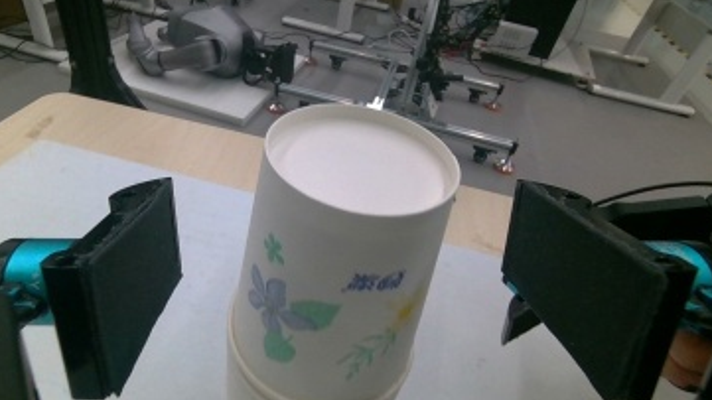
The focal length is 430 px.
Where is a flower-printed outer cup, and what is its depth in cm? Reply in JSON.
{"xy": [359, 174], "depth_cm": 11.5}
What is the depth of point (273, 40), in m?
2.26
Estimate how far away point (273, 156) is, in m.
0.12
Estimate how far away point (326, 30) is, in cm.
246.3
